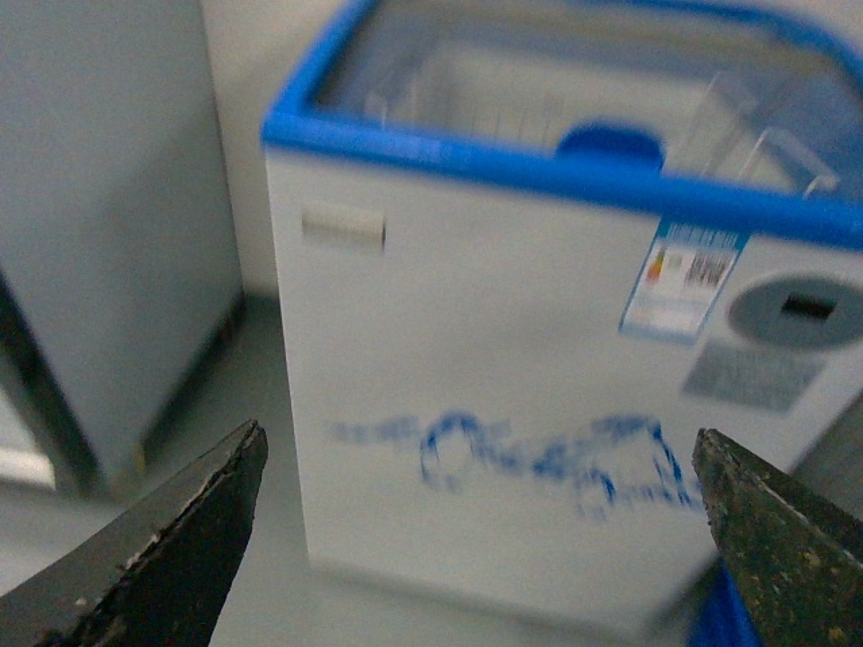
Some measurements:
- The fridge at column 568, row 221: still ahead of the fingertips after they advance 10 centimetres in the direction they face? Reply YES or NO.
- YES
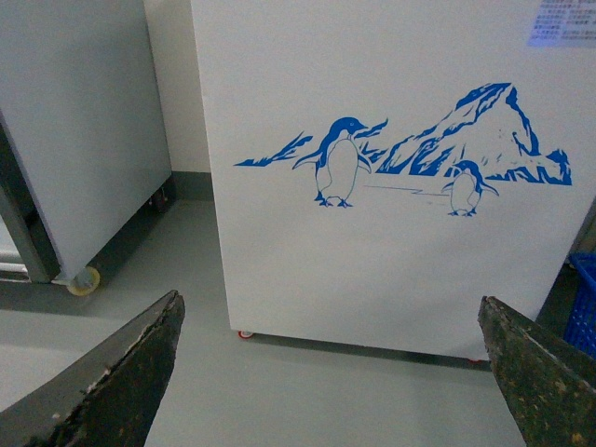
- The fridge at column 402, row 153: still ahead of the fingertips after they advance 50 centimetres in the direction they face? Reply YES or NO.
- NO
